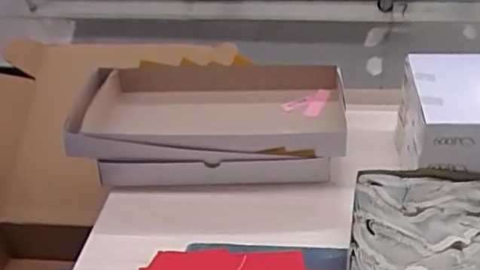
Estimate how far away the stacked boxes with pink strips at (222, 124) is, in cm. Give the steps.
Endpoints: (64, 124), (347, 124)
Real span: about 36.5 cm
Span in pixels = 347 - 64 = 283 px
Focal length: about 540 px
Depth = focal length * real span / span in pixels = 540 * 36.5 / 283 = 69.6 cm
